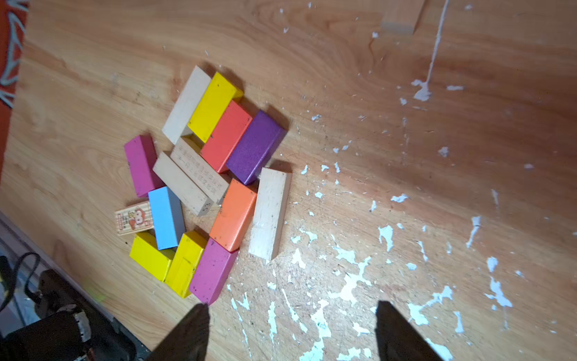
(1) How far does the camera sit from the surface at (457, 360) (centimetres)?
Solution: 17.0 cm
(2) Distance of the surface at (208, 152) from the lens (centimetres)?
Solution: 23.2 cm
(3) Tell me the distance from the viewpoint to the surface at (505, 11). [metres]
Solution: 0.155 m
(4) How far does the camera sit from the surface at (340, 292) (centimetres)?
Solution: 20.1 cm
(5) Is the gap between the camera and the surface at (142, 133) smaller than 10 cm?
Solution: no
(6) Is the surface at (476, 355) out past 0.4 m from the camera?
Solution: no
